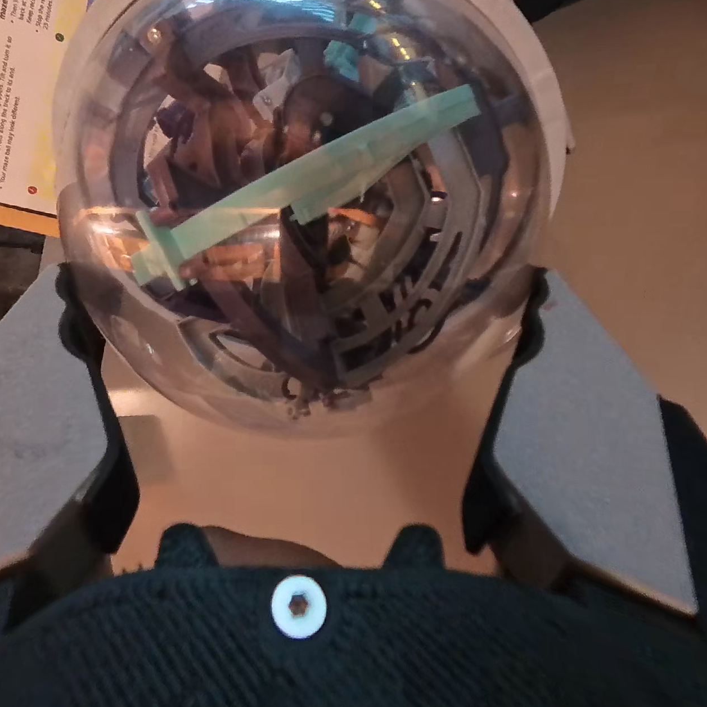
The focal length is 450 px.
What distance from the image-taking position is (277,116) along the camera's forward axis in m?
0.098

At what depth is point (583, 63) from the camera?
30.2 centimetres

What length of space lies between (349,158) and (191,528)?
7.7 cm

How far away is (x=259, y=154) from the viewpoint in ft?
0.324

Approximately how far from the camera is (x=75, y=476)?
6.6cm

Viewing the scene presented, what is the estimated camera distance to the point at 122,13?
94 mm

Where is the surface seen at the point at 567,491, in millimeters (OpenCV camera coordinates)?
(30, 19, 73)

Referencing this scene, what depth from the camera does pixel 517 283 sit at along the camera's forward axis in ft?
0.397

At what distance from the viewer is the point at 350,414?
12.3 centimetres

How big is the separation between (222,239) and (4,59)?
0.383 metres

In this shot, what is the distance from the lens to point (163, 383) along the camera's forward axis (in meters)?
0.118

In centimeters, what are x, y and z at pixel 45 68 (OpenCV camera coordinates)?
(-25.6, -23.6, 31.8)

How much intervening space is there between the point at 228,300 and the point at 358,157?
1.75 inches

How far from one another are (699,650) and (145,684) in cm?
5.9

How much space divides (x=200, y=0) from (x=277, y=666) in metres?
0.127

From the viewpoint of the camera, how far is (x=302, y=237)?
101mm

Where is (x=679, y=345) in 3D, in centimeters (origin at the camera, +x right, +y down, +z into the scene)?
(18.4, -0.9, 28.6)
